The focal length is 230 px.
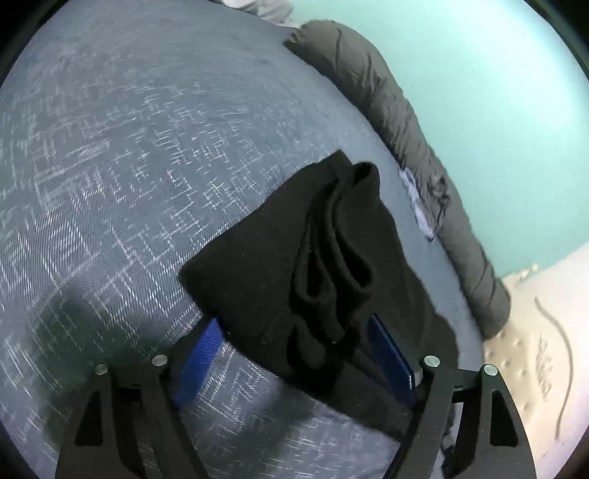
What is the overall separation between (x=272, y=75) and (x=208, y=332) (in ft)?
1.266

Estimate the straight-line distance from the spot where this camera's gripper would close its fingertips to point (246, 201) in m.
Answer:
0.081

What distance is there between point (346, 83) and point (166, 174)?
0.743m

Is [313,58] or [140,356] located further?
[313,58]

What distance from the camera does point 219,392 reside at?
0.094m

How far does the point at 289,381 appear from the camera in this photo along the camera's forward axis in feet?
0.420

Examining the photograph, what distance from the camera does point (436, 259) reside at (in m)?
0.649

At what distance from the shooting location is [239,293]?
0.106 metres

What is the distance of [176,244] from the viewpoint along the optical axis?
10.7 centimetres

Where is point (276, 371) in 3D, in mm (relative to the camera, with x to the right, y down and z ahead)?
(-11, 72, 122)

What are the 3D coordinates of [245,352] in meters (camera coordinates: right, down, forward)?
(-0.028, 0.056, 0.114)

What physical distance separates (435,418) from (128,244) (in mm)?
136

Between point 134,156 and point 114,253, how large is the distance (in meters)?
0.060

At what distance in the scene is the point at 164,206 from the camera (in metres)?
0.108

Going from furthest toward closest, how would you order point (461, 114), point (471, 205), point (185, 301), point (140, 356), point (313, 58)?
point (471, 205) → point (461, 114) → point (313, 58) → point (185, 301) → point (140, 356)

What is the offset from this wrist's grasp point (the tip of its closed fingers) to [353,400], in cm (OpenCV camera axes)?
(4.3, 7.5, 0.6)

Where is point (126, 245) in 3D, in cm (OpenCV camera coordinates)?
(-8.0, -0.3, 8.6)

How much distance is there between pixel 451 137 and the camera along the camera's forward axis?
83.9cm

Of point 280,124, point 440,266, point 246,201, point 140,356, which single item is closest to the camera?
point 140,356

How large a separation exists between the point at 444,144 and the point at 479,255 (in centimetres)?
57.6

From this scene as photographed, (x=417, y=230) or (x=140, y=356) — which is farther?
(x=417, y=230)

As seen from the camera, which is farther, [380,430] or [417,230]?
[417,230]

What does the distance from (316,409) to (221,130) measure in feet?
0.741

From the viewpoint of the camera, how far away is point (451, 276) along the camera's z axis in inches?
30.78

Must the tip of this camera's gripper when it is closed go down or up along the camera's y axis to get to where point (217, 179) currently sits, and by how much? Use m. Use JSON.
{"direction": "up", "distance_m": 0.082}

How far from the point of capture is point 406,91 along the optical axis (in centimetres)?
80.4

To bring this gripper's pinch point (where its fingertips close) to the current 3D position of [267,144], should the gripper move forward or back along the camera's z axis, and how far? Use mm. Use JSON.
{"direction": "forward", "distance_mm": 68}
